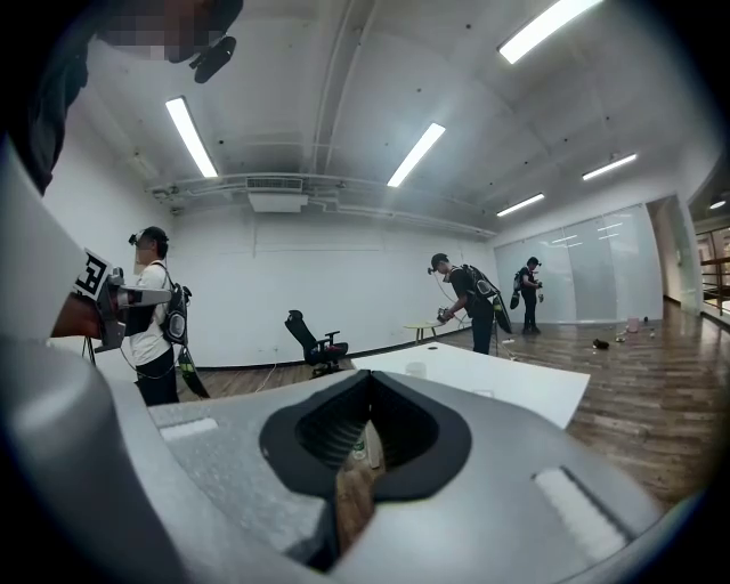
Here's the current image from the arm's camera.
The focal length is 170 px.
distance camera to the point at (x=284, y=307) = 2.72 meters.
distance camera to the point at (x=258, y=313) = 2.57 meters.
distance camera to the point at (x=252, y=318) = 2.53 meters.
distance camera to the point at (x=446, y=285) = 3.90 meters.
